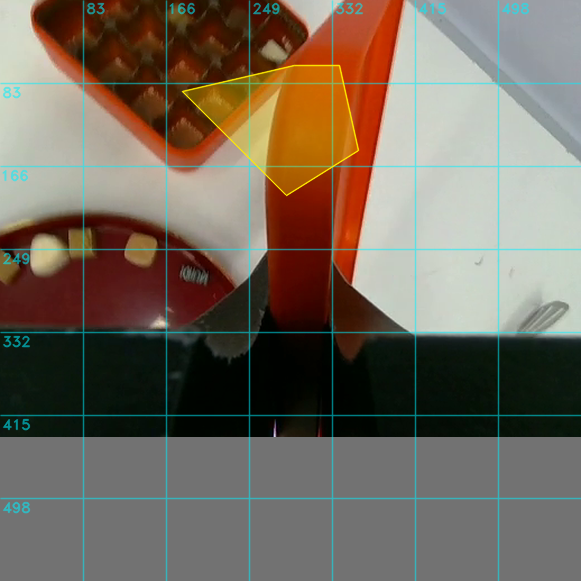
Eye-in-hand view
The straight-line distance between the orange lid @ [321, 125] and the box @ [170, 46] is 39.2 centimeters.
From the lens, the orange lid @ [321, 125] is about 6.9 centimeters away.
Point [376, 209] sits 46.2 centimeters from the camera.
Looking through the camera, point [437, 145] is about 49.3 centimeters away.
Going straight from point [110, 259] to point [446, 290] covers 33.5 centimeters.
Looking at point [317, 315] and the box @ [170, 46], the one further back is the box @ [170, 46].
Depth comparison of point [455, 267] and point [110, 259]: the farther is point [455, 267].
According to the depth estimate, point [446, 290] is 46.5 centimeters from the camera.
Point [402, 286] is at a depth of 45.4 centimeters.
